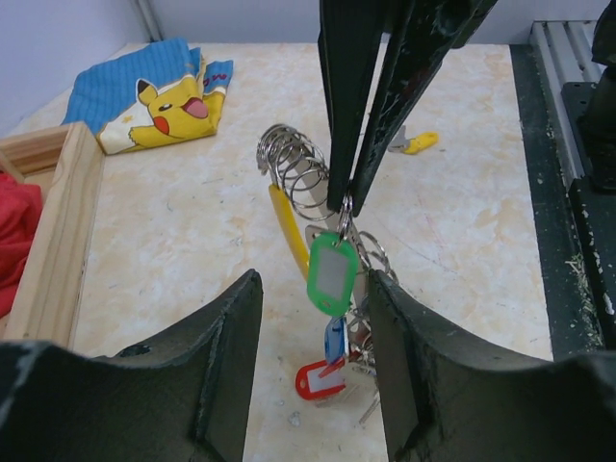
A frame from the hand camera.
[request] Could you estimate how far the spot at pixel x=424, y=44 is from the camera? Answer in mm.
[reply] Close to 103 mm.
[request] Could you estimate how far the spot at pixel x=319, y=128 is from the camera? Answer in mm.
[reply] Close to 473 mm.
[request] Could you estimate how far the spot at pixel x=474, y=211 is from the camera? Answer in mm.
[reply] Close to 354 mm.
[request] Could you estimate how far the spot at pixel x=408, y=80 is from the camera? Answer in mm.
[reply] Close to 110 mm.
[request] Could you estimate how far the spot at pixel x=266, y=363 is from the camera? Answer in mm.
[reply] Close to 276 mm.
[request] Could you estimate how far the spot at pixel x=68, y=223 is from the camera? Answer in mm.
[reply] Close to 347 mm.
